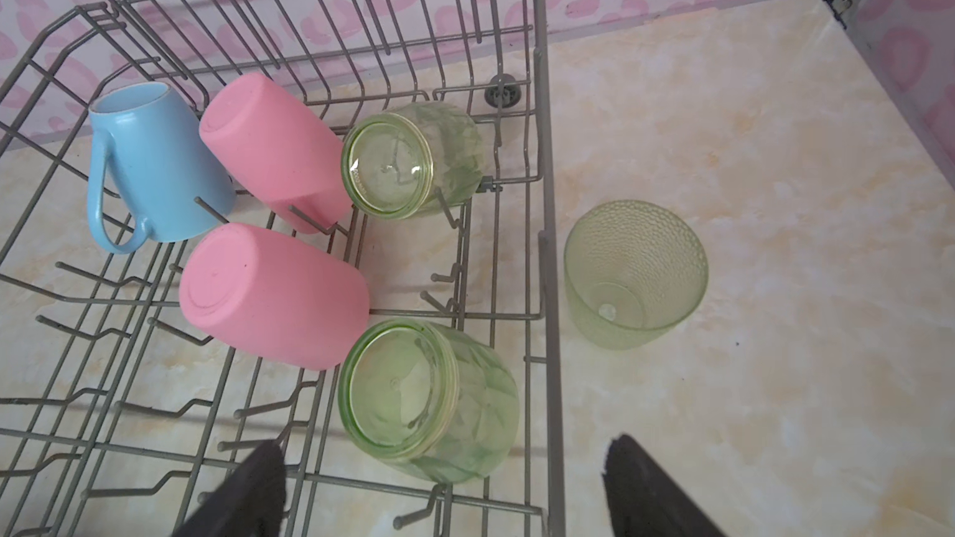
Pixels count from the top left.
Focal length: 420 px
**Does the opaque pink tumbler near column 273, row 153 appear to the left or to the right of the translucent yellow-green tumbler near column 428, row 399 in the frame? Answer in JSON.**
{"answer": "left"}

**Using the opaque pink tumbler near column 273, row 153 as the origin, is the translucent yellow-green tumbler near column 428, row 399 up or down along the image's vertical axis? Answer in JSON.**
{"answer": "down"}

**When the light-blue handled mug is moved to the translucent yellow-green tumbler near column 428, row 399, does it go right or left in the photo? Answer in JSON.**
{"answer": "right"}

